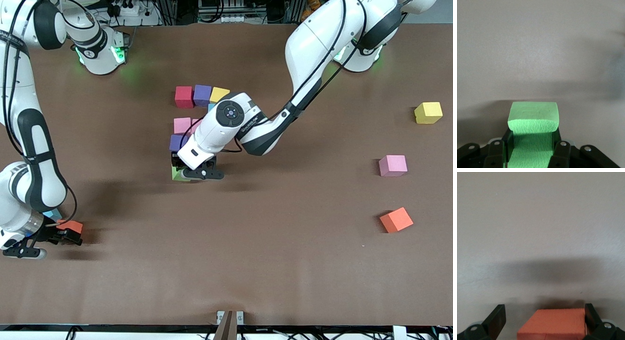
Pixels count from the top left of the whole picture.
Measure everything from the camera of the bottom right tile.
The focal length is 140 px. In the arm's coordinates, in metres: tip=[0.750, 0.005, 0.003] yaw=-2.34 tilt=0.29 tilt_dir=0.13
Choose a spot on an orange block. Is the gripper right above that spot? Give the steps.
Orange block: pixel (553, 323)
Going straight down, the gripper lands at: (546, 304)
Error right in the image: about 0.018 m
Error up in the image: about -0.006 m
Image right, in the arm's axes = (cos(yaw), sin(yaw)) = (cos(-2.34), sin(-2.34)) = (-0.696, -0.718)
Image up, in the arm's axes = (-sin(yaw), cos(yaw)) = (0.718, -0.696)
Move = error right * image right + error up * image up = 0.018 * (-0.696, -0.718) + (-0.006) * (0.718, -0.696) = (-0.017, -0.009) m
Target = tip + move = (0.750, 0.005) + (-0.017, -0.009) = (0.733, -0.004) m
Length of the move = sqrt((-0.017)^2 + (-0.009)^2) = 0.019 m
Lined up (within 0.02 m)? 0.019 < 0.02, so yes
